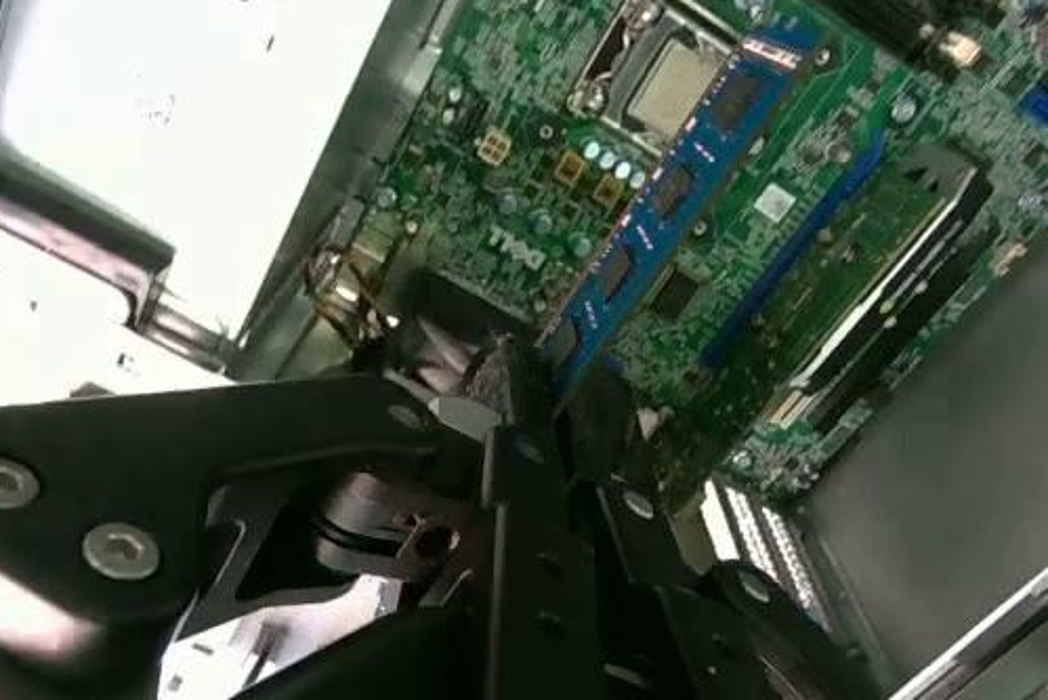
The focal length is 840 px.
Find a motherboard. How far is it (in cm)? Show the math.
Position in the image: (851, 158)
Opposite edges: (355, 234), (1038, 234)
Size in pixels = 1038 - 355 = 683 px
Real size ~ 27.9 cm
Depth = focal length * real size / size in pixels = 840 * 27.9 / 683 = 34.3 cm
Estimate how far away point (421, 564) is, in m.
0.117
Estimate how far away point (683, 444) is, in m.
0.350
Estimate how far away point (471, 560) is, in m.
0.101
